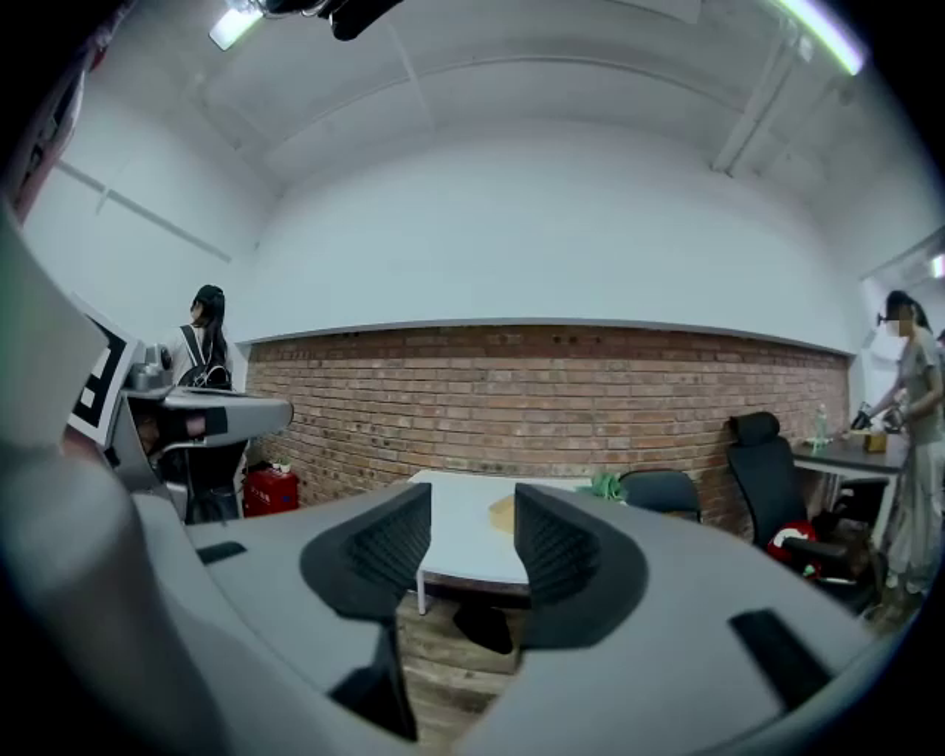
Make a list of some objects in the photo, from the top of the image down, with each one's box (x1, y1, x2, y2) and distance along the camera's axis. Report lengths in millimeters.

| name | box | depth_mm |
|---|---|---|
| green cloth | [577, 472, 623, 502] | 593 |
| cardboard box | [489, 495, 514, 535] | 525 |

